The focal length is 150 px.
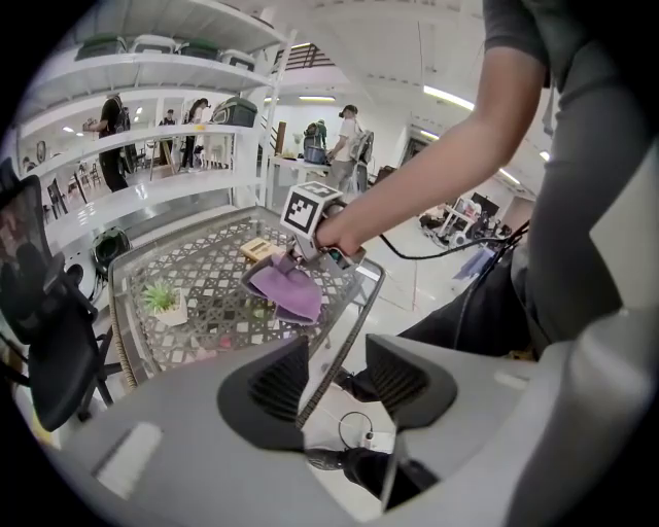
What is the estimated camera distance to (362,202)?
0.688 ft

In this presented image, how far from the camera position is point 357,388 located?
1.939 feet

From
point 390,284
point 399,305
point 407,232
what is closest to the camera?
point 399,305

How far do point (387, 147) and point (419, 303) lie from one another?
170.64 inches

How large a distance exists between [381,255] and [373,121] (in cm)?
408.8

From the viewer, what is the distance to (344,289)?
39.5 centimetres

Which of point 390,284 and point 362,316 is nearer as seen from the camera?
point 362,316

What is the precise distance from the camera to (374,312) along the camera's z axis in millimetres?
1202

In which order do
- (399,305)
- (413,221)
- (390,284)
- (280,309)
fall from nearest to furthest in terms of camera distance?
(280,309), (399,305), (390,284), (413,221)

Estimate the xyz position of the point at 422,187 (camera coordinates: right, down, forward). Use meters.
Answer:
(0.118, -0.095, 0.170)

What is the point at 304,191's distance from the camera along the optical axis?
218mm

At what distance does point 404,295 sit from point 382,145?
14.143 feet

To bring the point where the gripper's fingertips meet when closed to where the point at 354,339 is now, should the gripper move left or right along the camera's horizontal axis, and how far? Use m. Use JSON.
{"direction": "right", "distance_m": 0.040}

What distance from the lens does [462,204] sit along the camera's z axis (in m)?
2.735

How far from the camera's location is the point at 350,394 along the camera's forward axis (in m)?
0.670

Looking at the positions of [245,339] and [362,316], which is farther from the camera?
[362,316]

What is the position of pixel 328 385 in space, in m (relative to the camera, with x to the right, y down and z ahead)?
(-0.003, 0.195, 0.205)

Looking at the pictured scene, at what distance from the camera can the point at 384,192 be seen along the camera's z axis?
0.631ft

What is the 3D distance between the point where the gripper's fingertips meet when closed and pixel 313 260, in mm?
167

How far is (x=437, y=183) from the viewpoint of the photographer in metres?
0.161

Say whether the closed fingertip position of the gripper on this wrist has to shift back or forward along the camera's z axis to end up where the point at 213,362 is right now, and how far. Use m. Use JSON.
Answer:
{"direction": "back", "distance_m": 0.051}

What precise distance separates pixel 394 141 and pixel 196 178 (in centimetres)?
468.4

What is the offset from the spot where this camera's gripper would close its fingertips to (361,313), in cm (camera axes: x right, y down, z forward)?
(6.4, 6.6, 23.4)

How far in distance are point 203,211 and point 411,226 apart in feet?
12.296

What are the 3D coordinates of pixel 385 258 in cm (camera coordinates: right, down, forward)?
(69.3, -3.9, 189.2)

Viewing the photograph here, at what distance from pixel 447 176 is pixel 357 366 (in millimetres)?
1010
